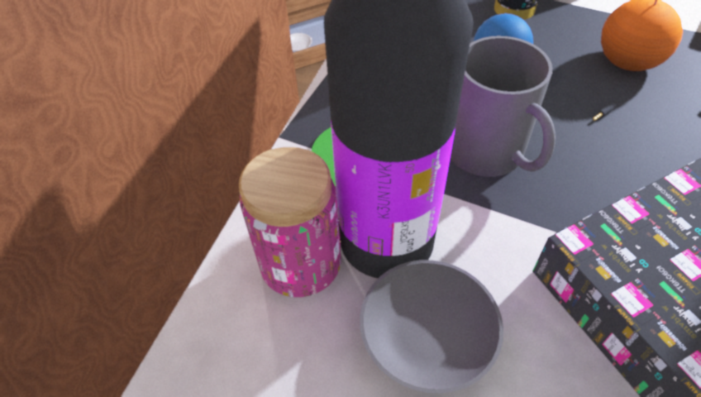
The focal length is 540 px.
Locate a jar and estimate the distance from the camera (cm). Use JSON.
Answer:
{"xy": [292, 220], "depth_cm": 37.5}

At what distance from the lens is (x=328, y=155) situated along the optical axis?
560 mm

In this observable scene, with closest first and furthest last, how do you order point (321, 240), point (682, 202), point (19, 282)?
point (321, 240)
point (682, 202)
point (19, 282)

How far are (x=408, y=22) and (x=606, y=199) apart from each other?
0.337m

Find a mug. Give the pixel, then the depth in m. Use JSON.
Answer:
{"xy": [502, 114], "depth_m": 0.475}

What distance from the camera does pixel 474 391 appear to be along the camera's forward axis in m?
0.412

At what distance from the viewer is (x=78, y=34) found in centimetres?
62.0

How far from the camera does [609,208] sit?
44.6 cm

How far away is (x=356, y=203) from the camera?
1.315 ft

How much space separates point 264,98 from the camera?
1.142 meters

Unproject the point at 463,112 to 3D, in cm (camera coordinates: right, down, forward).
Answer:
(10.5, -8.0, 49.9)

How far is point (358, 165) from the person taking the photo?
14.35 inches

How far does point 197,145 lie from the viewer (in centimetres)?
92.9

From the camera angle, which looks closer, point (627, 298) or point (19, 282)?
point (627, 298)

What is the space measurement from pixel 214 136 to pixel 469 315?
2.203ft

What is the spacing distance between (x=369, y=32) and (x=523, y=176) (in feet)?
1.018

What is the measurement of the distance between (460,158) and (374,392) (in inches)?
9.70

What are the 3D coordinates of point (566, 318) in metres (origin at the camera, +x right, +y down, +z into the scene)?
(0.180, 0.100, 0.446)

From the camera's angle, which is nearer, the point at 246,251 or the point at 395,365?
the point at 395,365
